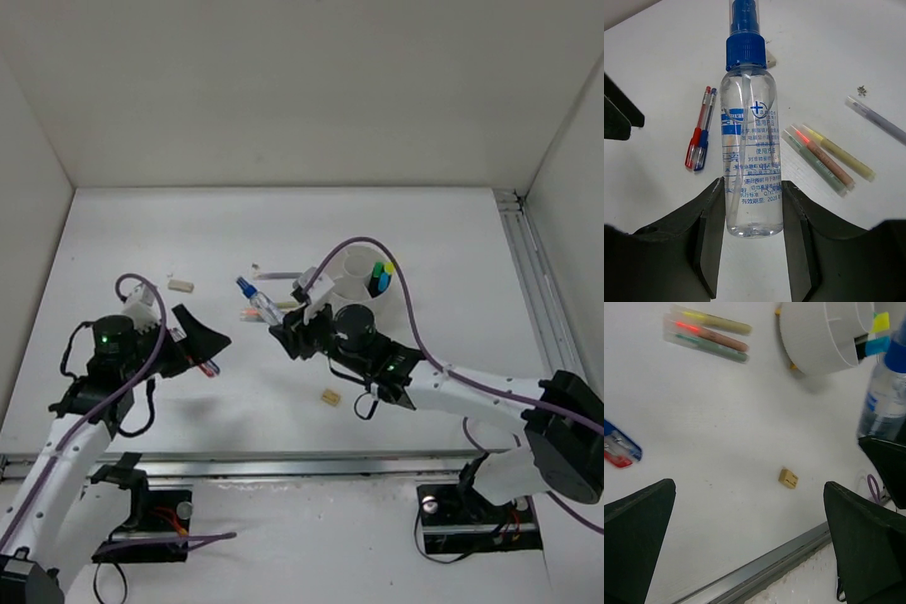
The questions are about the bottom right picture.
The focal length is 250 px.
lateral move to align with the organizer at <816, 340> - 3.5 in to the right
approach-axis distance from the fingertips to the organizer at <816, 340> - 10.4 in
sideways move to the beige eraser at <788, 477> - 2.2 in to the right
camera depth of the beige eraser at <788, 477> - 15.5 in
